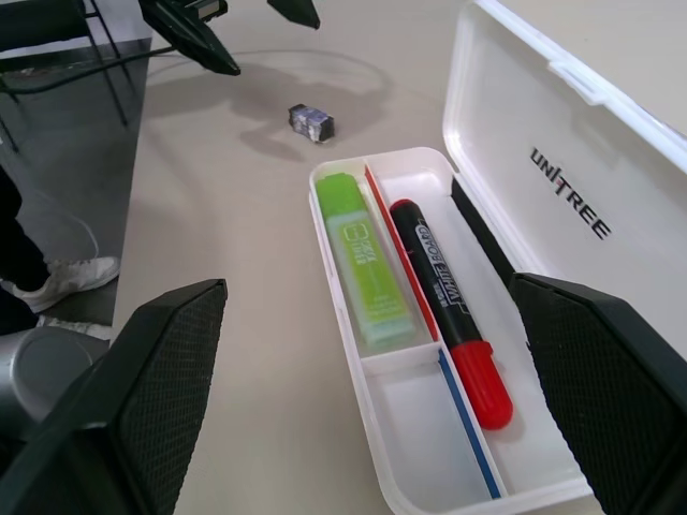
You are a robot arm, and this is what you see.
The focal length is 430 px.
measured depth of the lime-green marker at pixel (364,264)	8.2 inches
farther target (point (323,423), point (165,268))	point (165,268)
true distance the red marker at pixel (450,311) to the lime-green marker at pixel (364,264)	1.9 inches
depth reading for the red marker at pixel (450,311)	7.3 inches
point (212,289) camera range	3.6 inches
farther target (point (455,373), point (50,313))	point (50,313)
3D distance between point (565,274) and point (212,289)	5.7 inches
